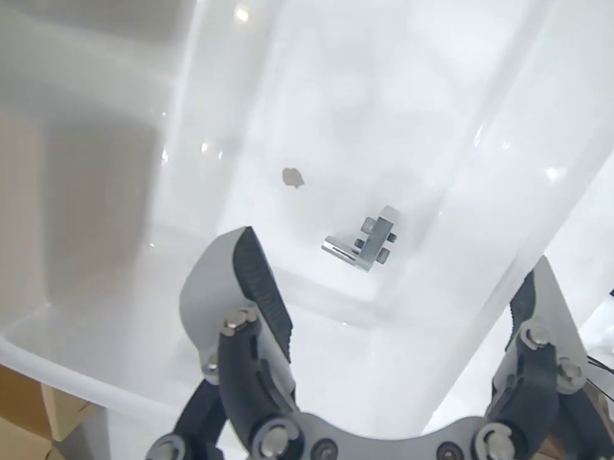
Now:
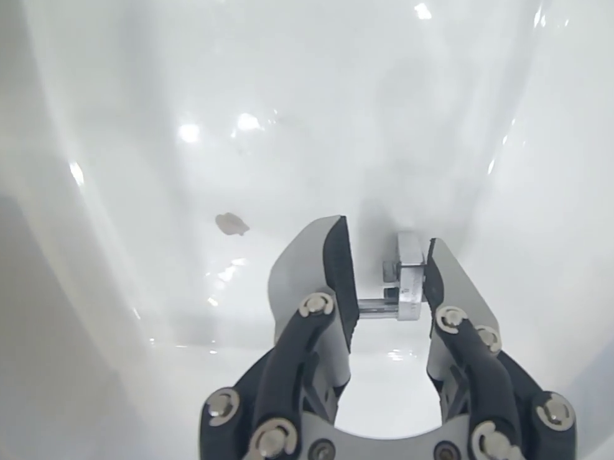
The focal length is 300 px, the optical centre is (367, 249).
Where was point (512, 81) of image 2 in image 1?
[492, 131]
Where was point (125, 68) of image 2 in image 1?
[269, 58]
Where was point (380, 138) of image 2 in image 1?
[408, 145]
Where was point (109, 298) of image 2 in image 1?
[169, 213]
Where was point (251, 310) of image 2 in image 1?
[275, 253]
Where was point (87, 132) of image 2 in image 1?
[224, 87]
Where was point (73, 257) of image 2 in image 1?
[164, 169]
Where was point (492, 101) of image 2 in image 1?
[479, 140]
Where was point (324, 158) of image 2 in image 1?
[369, 148]
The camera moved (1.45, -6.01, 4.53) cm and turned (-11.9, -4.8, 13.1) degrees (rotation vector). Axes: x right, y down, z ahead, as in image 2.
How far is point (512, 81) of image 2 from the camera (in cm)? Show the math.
In image 1: (492, 131)
Lens distortion: small
With the camera's turn undone = (492, 131) rotated by (11.9, 4.8, -13.1) degrees = (497, 11)
Disparity in y = 11 - 81 = -70 px
Pixels from centre = 11 - 249 = -238 px
Depth = (focal length * move down - pixels from centre * move ahead) / disparity = (300 * (-6.01) - (-238) * 4.53) / (-70) = (-1803 - (-1078.14)) / (-70) = -724.86 / (-70) = 10.4 cm
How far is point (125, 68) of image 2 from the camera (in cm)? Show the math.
In image 1: (269, 58)
Lens distortion: too large to triangulate
Estimated depth: about 9.3 cm
